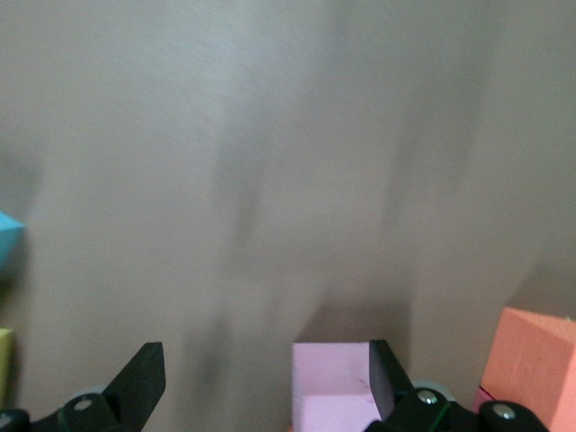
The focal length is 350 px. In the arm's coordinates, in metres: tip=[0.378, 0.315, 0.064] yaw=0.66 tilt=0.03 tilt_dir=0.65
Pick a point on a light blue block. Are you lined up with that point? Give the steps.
Light blue block: at (11, 229)
Going straight down, the gripper lands at: (269, 293)
Gap right in the picture: about -0.159 m
Gap up in the picture: about 0.050 m
Picture right, in the arm's axes = (cos(yaw), sin(yaw)) = (cos(0.66), sin(0.66)) = (0.790, 0.613)
Picture up, in the arm's axes = (-sin(yaw), cos(yaw)) = (-0.613, 0.790)
Move = gap right * picture right + gap up * picture up = -0.159 * (0.790, 0.613) + 0.050 * (-0.613, 0.790) = (-0.156, -0.058) m
New position = tip + move = (0.378, 0.315) + (-0.156, -0.058) = (0.222, 0.257) m
Distance to move = sqrt((-0.156)^2 + (-0.058)^2) = 0.166 m
Lined up (within 0.02 m)? 0.166 >= 0.02, so no
